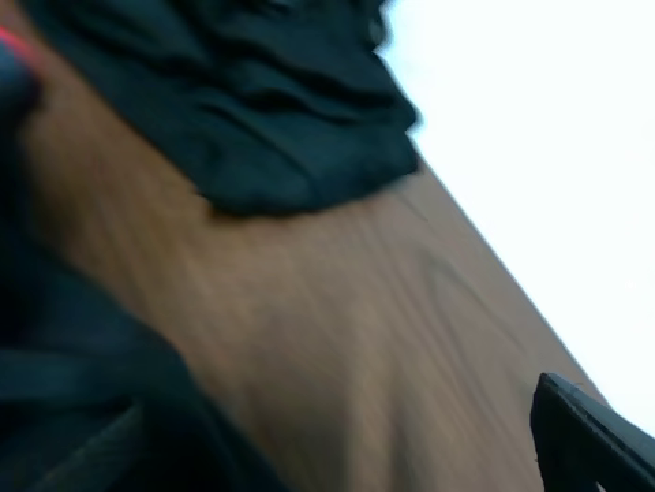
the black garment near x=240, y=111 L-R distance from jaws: Left 0.06 m.
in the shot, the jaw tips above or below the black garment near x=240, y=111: Below.
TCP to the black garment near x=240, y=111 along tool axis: 0.16 m.
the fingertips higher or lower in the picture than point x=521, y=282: Lower.
